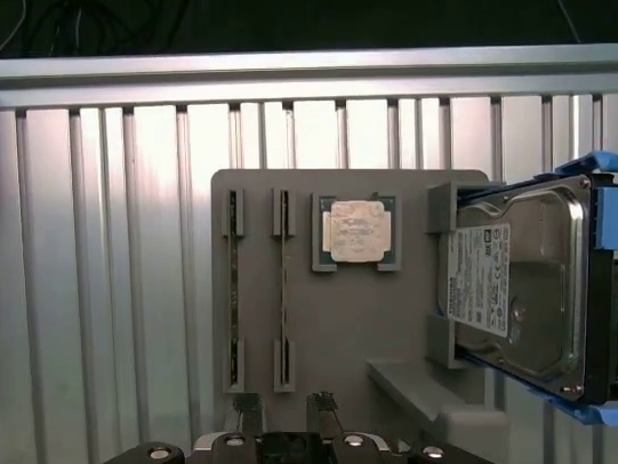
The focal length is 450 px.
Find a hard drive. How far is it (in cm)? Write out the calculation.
Pixel: (531, 294)
Opposite edges: (534, 181), (534, 384)
Size in pixels = 384 − 181 = 203 px
Physical size ≈ 10.3 cm
Depth = focal length × physical size / size in pixels = 450 × 10.3 / 203 = 22.8 cm
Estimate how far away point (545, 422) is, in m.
0.35
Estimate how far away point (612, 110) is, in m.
0.34
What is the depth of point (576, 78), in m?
0.34
